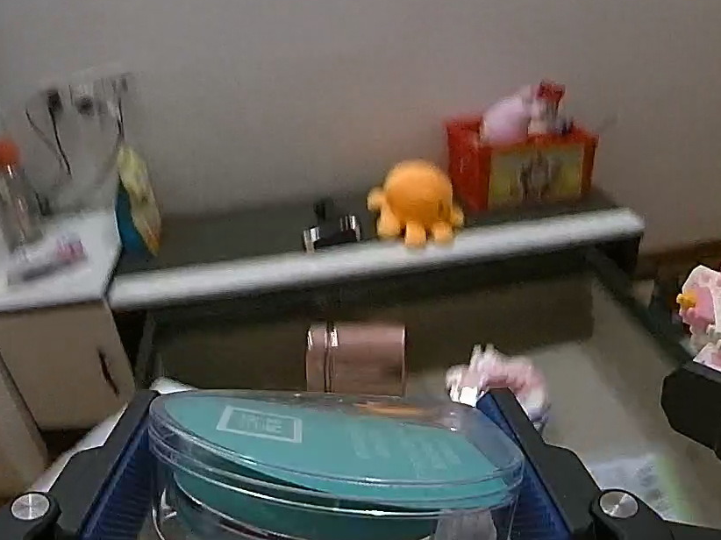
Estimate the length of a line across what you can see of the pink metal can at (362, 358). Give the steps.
Actual size ≈ 5.2 cm
Opposite edges: (305, 356), (405, 360)
Apparent size = √((405 - 305)² + (360 - 356)²) = 100 px
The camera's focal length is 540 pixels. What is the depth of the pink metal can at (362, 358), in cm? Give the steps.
Depth = focal length × actual size / apparent size = 540 × 5.2 / 100 = 28.1 cm
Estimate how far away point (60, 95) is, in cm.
112.6
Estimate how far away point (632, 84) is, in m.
1.293
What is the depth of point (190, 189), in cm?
129.0
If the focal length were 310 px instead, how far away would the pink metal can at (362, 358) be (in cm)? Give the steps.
Depth = focal length × actual size / apparent size = 310 × 5.2 / 100 = 16.1 cm
